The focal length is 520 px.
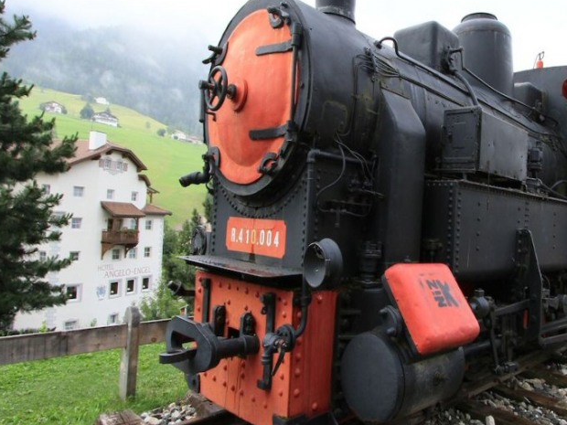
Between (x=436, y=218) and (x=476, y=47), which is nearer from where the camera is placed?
(x=436, y=218)

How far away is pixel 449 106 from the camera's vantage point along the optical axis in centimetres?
492

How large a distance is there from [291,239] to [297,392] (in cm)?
99

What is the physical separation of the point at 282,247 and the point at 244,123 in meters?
0.98

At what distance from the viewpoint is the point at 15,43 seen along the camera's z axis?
1265cm

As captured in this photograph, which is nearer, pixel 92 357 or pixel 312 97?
pixel 312 97

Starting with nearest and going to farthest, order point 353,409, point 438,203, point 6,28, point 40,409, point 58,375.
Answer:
point 353,409 → point 438,203 → point 40,409 → point 58,375 → point 6,28

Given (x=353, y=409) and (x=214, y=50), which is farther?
(x=214, y=50)

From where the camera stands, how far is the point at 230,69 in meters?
4.13

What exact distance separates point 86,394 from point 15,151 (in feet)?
30.8

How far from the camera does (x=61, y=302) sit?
46.0 ft

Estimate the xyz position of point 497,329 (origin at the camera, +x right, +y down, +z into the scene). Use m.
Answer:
(1.98, 1.08, 4.81)

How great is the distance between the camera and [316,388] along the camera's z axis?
355cm

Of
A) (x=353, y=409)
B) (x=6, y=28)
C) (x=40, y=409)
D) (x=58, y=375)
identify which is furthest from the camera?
(x=6, y=28)

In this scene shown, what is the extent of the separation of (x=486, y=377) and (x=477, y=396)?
0.22m

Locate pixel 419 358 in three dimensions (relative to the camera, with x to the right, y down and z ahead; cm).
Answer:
(85, 91, 328)

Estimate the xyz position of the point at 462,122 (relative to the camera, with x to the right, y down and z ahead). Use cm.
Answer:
(148, -75, 419)

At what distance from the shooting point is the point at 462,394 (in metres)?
4.54

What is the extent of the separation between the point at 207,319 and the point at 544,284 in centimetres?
377

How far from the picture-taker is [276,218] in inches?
153

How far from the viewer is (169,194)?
2638 inches

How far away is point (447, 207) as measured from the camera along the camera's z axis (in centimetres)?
401

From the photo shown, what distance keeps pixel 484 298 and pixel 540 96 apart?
4.36 metres
